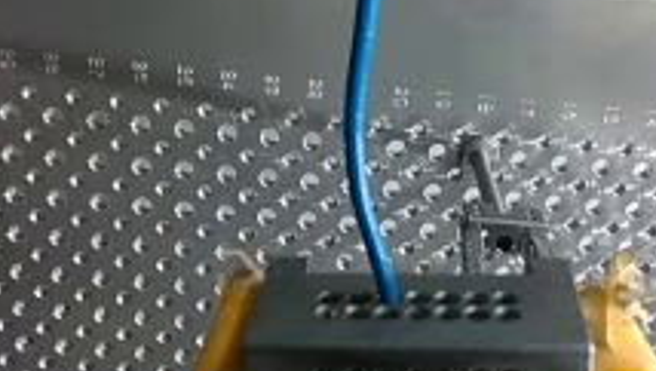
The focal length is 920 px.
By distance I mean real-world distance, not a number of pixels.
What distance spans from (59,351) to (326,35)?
0.21 metres

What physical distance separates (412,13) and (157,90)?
0.402ft

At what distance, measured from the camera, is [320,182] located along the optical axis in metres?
0.45

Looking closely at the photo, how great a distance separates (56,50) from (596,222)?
266mm

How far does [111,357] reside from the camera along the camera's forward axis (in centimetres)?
48.3

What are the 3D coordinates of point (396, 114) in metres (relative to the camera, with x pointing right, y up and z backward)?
(0.033, 0.033, -0.435)

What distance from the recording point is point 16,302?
47.8 cm

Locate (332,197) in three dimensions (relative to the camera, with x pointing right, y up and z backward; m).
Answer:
(0.002, -0.006, -0.449)

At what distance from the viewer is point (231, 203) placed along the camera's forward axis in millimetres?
453

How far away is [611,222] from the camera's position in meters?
0.44

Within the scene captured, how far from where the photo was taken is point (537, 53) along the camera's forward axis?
1.378 feet

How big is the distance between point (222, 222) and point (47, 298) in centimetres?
9.9

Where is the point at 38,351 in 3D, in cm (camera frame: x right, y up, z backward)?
(-14.9, -8.6, -48.6)

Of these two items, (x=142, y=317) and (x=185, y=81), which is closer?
(x=185, y=81)

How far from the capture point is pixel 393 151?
0.44m

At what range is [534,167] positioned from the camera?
0.44 meters

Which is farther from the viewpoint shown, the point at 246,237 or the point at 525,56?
the point at 246,237

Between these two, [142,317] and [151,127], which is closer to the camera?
[151,127]

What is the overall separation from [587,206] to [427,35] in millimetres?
115

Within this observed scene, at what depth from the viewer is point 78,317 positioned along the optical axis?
0.48 metres

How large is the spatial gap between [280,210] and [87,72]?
4.24 inches
